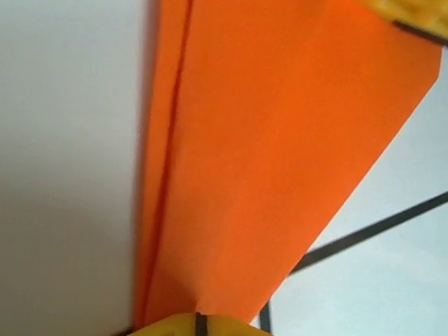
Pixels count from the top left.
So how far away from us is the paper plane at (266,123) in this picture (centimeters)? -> about 10.4cm
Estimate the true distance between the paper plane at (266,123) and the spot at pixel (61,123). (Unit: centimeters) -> about 4.6cm
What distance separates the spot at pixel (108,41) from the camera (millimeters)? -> about 80mm
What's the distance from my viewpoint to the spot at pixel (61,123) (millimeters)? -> about 76mm
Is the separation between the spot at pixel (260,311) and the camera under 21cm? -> yes
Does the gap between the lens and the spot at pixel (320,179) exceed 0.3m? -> no
